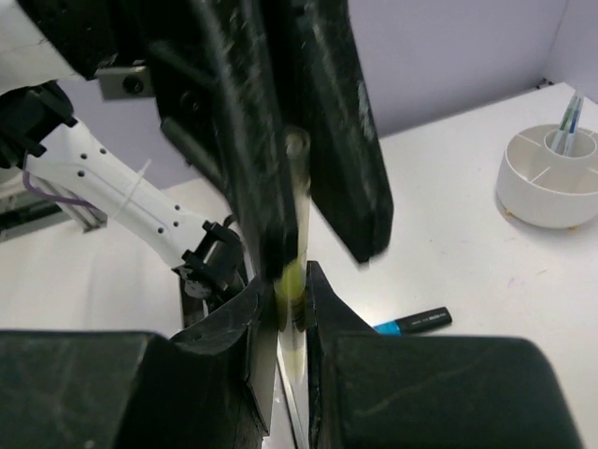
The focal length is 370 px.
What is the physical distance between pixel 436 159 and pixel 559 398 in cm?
70.3

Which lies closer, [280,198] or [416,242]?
[280,198]

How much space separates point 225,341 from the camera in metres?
0.069

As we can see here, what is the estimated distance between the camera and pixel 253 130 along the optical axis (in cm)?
6.1

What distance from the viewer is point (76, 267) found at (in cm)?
67.1

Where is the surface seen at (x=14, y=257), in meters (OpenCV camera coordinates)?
(-0.578, 0.071, 0.716)

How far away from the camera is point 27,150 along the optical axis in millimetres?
354

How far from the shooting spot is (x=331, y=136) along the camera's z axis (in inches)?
2.47

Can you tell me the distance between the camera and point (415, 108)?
777 millimetres

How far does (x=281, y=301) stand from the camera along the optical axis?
11.0cm

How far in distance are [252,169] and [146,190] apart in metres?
0.401

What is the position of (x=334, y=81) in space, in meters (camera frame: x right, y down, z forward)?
(0.005, -0.024, 0.063)

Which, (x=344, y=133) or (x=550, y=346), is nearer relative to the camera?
(x=344, y=133)

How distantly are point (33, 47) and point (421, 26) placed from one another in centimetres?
61.8

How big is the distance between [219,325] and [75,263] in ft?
2.391

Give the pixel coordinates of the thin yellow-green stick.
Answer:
[297, 187]

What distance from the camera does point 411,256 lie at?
1.857 ft

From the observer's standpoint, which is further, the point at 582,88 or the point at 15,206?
the point at 15,206
